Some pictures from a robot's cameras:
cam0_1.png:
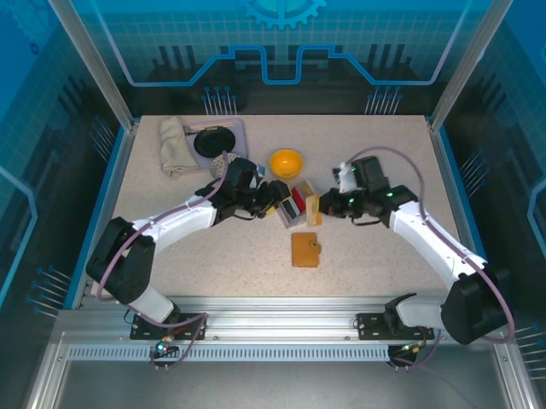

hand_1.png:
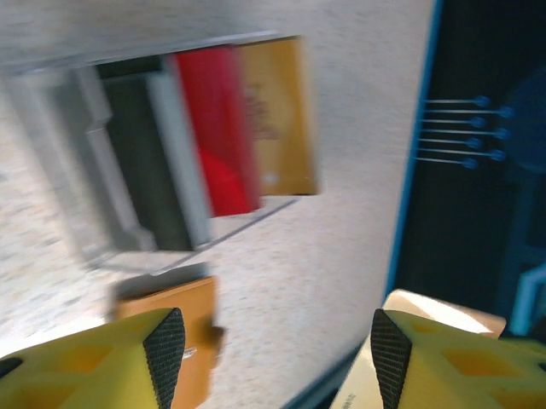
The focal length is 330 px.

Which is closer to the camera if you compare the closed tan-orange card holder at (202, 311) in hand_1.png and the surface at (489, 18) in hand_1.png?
Going with the closed tan-orange card holder at (202, 311) in hand_1.png.
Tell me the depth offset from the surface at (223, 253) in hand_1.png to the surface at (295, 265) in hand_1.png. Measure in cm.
Roughly 9.0 cm.
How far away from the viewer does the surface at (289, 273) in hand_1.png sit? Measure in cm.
34.9 cm, roughly.
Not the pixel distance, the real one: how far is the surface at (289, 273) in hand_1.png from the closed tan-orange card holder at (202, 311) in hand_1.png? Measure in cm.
They're about 13.0 cm apart.
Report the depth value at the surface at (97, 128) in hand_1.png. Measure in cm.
Maybe 15.1 cm.
